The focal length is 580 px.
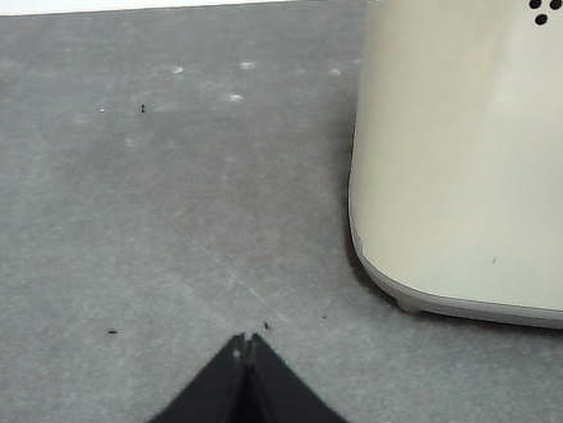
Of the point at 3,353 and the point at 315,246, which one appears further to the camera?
the point at 315,246

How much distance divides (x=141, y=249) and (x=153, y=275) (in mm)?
23

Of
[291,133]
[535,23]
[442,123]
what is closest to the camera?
[535,23]

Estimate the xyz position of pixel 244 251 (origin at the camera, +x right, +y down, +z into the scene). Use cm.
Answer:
(-2.0, 2.2, 31.5)

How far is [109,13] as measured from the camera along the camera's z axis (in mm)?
667

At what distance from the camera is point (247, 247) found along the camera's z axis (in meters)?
0.318

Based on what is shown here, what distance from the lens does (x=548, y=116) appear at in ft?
0.653

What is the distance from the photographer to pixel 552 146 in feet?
0.671

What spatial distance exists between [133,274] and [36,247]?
6.3 centimetres

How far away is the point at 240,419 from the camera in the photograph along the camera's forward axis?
109 mm

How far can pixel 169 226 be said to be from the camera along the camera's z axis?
333 millimetres

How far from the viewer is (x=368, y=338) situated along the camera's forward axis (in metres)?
0.265

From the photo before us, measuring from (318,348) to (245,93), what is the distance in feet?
0.915

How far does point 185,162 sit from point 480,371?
229 mm

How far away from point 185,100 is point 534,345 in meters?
0.322

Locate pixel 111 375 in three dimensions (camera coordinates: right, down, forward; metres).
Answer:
(-0.073, 0.071, 0.245)

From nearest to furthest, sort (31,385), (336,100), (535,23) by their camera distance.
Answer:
(535,23), (31,385), (336,100)

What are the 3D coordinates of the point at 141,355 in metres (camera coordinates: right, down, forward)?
(-0.063, 0.065, 0.254)

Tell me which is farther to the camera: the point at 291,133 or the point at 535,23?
the point at 291,133

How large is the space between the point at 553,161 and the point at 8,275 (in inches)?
10.14

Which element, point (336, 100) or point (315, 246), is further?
point (336, 100)

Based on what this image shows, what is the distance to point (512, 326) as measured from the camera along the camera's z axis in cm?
27.2

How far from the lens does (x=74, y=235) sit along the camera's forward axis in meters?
0.325
